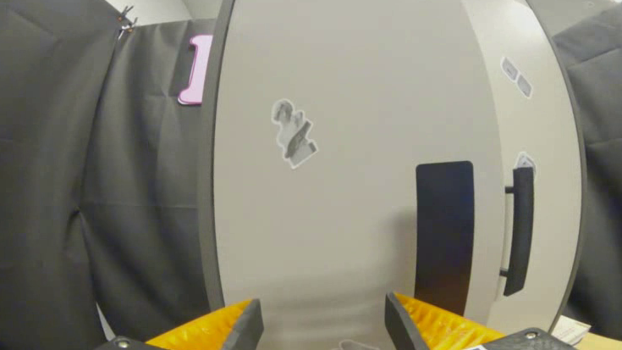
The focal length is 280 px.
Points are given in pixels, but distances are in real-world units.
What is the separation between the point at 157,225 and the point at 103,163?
278 millimetres

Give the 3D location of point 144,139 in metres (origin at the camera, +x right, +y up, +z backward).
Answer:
(-0.529, 0.120, -0.734)

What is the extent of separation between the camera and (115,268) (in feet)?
2.090

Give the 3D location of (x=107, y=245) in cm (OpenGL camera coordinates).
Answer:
(-63.0, -25.3, -63.5)

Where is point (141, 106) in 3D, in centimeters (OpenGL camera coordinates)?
(-55.7, 24.4, -73.5)

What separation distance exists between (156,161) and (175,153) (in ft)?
0.222

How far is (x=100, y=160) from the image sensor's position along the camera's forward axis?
0.656 metres

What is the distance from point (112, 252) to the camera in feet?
2.102

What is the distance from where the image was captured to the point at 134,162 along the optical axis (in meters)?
0.713

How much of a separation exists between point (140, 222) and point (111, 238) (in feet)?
0.395

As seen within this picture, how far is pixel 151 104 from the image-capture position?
2.464ft

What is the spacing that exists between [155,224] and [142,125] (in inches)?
13.95

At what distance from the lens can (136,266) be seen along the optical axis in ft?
2.209

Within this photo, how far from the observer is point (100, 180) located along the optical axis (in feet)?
2.138

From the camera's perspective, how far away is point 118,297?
621 mm

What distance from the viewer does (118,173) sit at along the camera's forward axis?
68.1cm

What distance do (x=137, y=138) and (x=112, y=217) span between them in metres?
0.290

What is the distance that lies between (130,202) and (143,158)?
0.162 m
